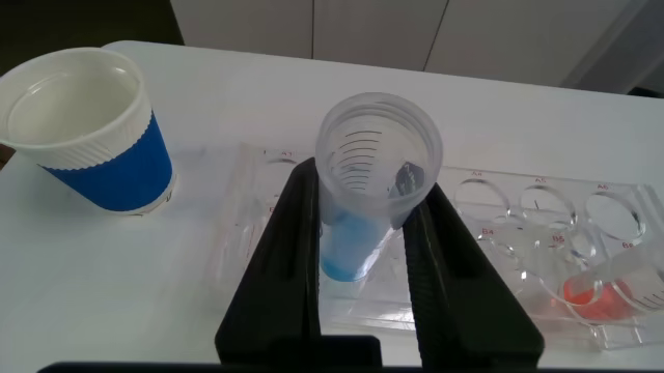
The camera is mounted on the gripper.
Judging by depth only, is pixel 517,140 nearer to the viewer than pixel 84,313?
[A] Yes
[B] No
=> [B] No
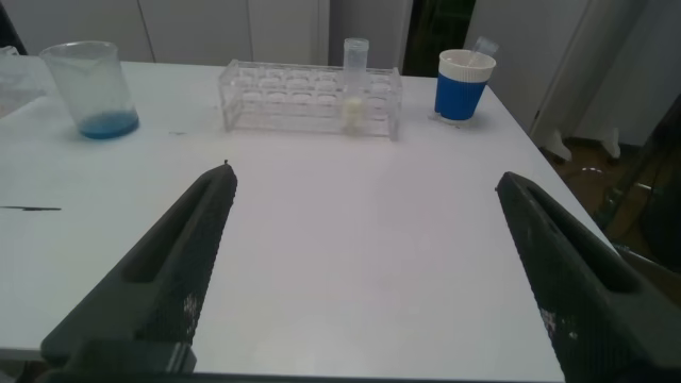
Judging by depth only, is pixel 212,134 nearer to the viewer than pixel 194,239?
[A] No
[B] Yes
=> [A] No
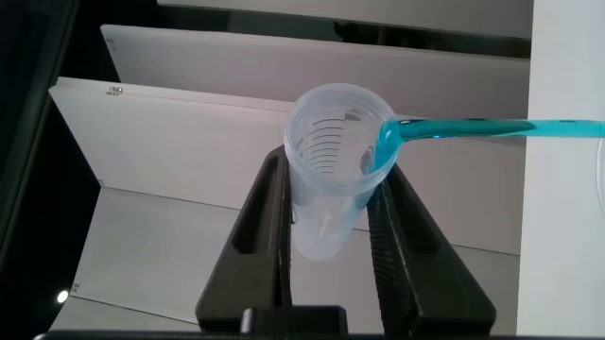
Judging by depth only, is pixel 95,277 nearer to the viewer than pixel 445,86?
[A] No
[B] Yes
=> [A] No
